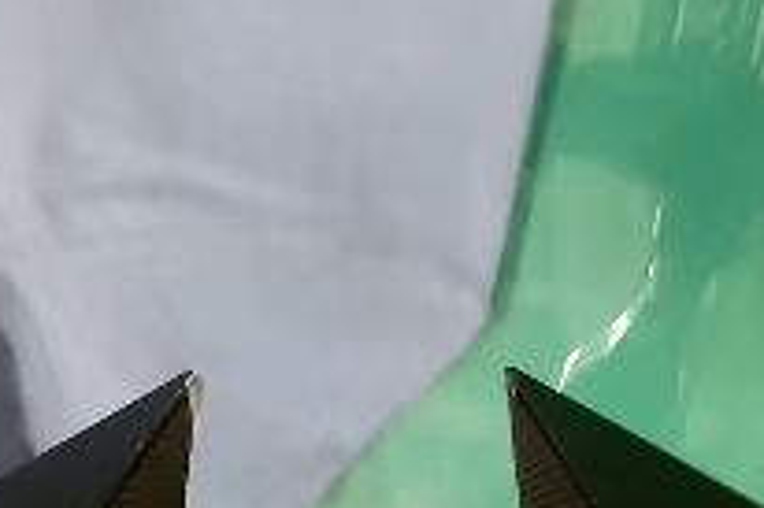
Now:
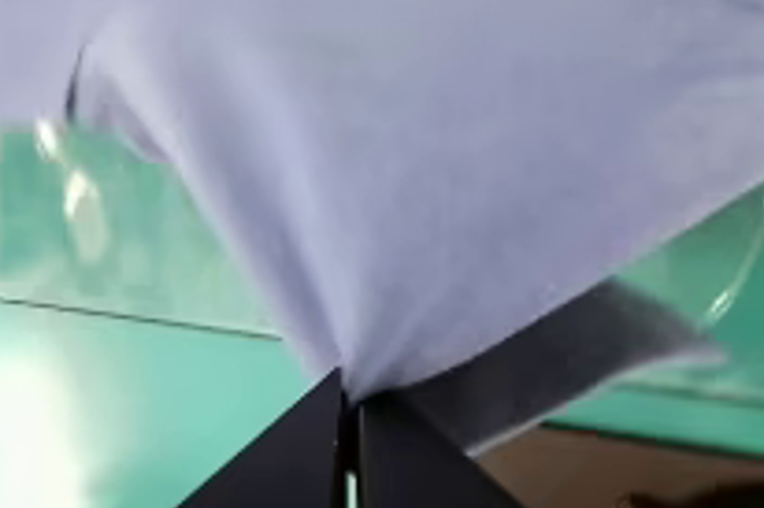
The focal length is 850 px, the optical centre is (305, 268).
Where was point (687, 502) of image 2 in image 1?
out of view
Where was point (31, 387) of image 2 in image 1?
out of view
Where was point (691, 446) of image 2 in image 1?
out of view
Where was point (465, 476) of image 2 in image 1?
on the gripper
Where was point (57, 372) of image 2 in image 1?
out of view
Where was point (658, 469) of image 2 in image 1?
out of view
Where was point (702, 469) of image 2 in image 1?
out of view
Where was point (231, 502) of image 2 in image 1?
on the gripper
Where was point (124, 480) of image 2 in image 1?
out of view
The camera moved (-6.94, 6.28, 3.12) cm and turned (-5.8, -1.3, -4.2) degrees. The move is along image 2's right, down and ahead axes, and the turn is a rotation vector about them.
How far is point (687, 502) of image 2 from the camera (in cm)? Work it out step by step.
Same point in image 1: out of view, so can't triangulate
Depth ≈ 30.2 cm
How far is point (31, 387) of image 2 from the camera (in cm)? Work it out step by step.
Same point in image 1: out of view, so can't triangulate
Depth ≈ 41.4 cm
